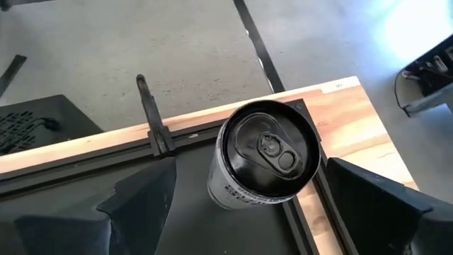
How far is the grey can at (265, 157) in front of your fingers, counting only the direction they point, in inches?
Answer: Around 0.4 in to go.
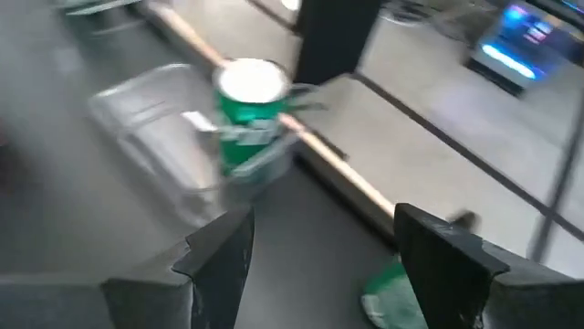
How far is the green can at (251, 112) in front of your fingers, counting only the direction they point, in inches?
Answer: Around 6.0 in to go.
